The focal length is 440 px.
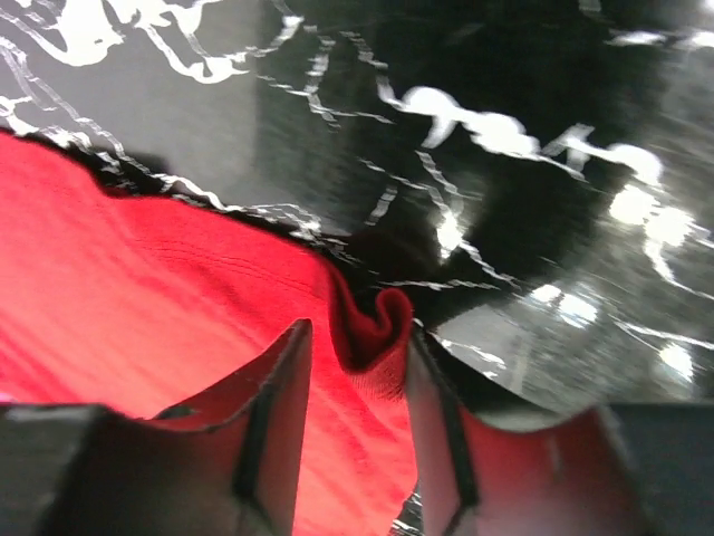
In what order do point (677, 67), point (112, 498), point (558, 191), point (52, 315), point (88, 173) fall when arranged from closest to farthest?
point (112, 498)
point (677, 67)
point (558, 191)
point (88, 173)
point (52, 315)

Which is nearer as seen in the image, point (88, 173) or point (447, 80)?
point (447, 80)

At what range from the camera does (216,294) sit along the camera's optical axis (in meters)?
0.171

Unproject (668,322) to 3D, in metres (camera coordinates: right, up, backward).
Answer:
(0.076, -0.012, -0.107)

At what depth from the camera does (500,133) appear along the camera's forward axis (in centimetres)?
9.3

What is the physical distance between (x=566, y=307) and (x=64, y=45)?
0.161 meters

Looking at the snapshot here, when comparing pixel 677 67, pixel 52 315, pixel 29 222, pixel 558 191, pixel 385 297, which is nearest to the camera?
pixel 677 67

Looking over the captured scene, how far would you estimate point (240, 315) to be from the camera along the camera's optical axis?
6.87 inches

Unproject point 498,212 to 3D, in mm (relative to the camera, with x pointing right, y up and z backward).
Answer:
(33, 15, -106)

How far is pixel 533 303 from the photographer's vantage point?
0.121 metres

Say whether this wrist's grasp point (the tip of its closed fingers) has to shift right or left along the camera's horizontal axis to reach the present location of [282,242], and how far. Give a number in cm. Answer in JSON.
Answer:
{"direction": "left", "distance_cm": 2.4}

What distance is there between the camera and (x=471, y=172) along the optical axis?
10.2 centimetres

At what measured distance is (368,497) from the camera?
0.814 ft

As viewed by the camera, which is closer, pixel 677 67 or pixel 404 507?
pixel 677 67

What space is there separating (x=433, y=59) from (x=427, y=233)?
4.5 centimetres

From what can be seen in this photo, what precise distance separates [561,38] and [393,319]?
0.294ft

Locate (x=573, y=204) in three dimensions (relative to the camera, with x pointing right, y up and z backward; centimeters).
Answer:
(4.7, 1.5, -9.7)

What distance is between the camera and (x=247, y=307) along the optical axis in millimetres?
169

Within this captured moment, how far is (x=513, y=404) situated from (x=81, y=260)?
203 millimetres

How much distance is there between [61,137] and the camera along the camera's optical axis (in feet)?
0.514

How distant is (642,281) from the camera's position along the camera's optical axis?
0.103 meters

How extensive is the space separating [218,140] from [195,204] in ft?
0.109

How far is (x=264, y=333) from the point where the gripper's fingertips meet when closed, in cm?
4.7

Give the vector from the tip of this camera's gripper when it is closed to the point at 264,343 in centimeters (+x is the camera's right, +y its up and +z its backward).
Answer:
(-3.8, -1.0, -3.3)

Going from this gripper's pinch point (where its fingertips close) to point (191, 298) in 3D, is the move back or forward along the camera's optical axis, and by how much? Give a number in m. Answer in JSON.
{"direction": "forward", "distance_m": 0.033}

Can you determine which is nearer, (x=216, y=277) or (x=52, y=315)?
(x=216, y=277)

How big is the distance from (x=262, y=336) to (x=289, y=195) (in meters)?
0.072
